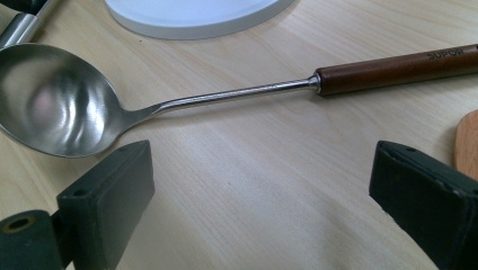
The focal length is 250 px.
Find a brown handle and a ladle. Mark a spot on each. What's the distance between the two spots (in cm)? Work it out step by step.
Brown handle: pixel (450, 62), depth ≈ 14.9 cm
Ladle: pixel (63, 116), depth ≈ 13.9 cm
Difference in the image plane ≈ 23.3 cm
Depth difference = 14.9 - 13.9 = 1.0 cm
Total distance = √(difference in the image plane² + depth difference²) = √(23.3² + 1.0²) = 23.3 cm
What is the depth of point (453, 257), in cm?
6.2
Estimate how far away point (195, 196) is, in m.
0.13
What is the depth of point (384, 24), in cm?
19.1
